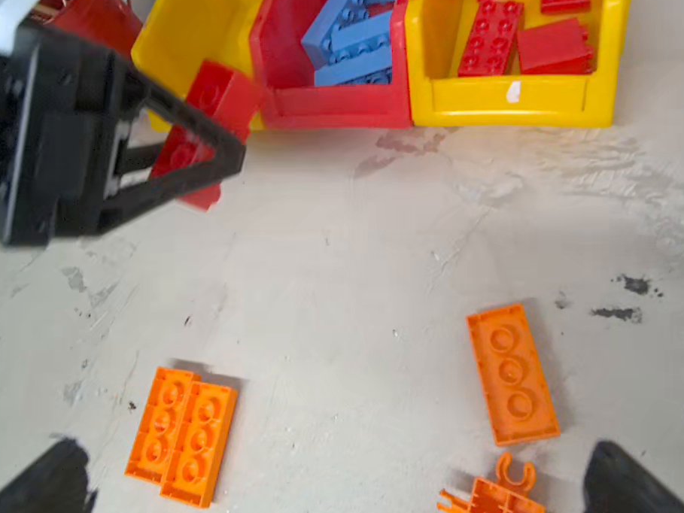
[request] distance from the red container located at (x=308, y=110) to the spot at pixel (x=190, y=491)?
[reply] 24.7 centimetres
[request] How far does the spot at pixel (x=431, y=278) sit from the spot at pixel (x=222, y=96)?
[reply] 16.8 centimetres
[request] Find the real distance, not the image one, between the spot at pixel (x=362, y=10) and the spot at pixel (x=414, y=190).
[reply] 16.8 centimetres
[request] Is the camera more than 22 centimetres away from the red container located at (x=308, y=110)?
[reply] yes
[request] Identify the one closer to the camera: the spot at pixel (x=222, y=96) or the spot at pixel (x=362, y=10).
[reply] the spot at pixel (x=222, y=96)
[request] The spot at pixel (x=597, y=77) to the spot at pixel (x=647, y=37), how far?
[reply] 9.1 centimetres
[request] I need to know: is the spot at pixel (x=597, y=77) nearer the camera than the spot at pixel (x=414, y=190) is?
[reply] yes
